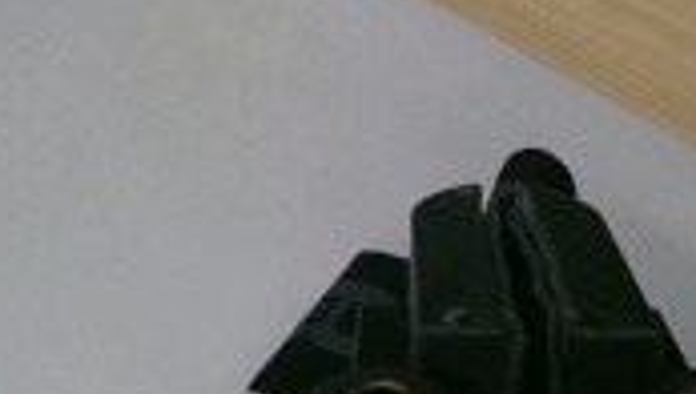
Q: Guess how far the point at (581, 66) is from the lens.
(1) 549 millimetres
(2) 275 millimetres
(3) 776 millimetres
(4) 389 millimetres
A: 2
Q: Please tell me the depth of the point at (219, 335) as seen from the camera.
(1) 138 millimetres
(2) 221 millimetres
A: 2
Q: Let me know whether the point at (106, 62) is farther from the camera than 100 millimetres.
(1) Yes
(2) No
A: 1
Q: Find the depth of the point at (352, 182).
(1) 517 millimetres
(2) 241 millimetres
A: 2
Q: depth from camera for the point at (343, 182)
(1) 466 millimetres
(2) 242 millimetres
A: 2
